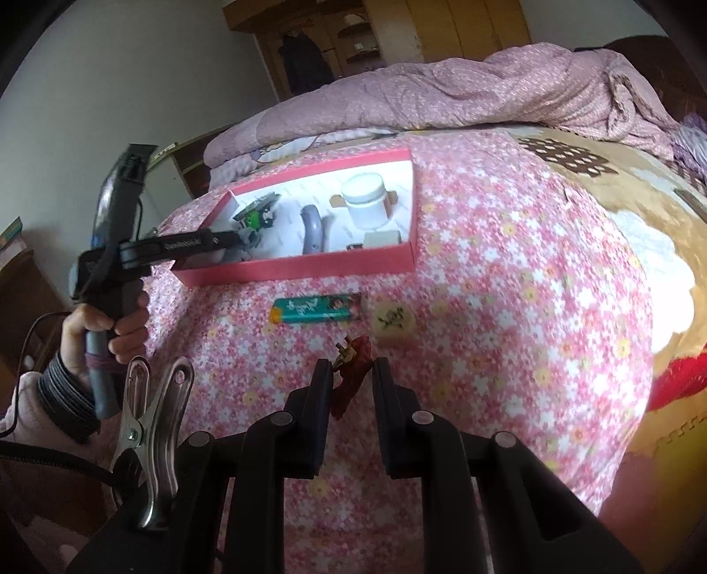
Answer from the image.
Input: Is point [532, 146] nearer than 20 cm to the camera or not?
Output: no
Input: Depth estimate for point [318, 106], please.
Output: 70.1 cm
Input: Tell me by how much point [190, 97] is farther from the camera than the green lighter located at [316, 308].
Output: 128.7 cm
